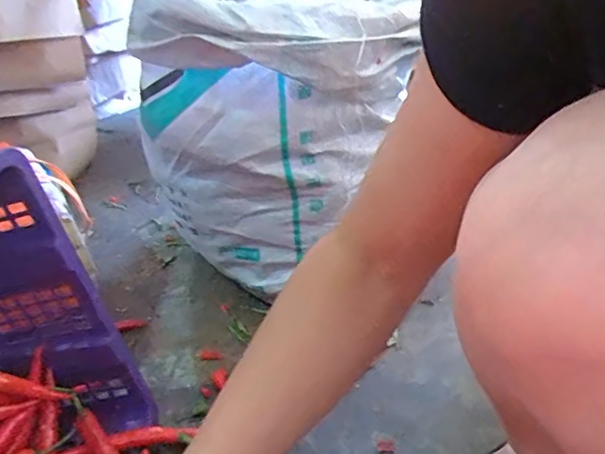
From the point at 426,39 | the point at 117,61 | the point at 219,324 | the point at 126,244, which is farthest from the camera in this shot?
the point at 117,61

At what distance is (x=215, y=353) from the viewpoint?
745 millimetres

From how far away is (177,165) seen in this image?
725 mm

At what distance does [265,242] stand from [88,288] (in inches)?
10.23

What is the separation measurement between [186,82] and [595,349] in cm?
56.5

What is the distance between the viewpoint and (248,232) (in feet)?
2.424

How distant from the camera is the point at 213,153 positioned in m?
0.675

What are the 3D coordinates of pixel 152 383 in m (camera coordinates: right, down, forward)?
(-0.190, 0.198, 0.699)

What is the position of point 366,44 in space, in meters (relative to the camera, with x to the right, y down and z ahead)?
(0.068, -0.193, 0.588)

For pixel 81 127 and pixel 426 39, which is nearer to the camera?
pixel 426 39

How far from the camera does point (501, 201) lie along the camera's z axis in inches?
8.09

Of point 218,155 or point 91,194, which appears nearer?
point 218,155

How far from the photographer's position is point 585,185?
0.582 ft

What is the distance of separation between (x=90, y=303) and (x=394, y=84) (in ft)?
1.400

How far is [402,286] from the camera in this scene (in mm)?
361

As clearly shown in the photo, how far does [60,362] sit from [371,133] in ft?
1.449

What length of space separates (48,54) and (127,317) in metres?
0.592

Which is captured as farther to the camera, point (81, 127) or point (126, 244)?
point (81, 127)

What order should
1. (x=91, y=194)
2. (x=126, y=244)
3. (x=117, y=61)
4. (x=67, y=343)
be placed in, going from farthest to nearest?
(x=117, y=61) → (x=91, y=194) → (x=126, y=244) → (x=67, y=343)

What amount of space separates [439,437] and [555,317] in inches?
19.72

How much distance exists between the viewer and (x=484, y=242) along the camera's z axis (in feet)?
0.676

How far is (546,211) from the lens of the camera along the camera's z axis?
0.186 m

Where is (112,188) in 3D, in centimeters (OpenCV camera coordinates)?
(-40.7, -8.2, 117.2)
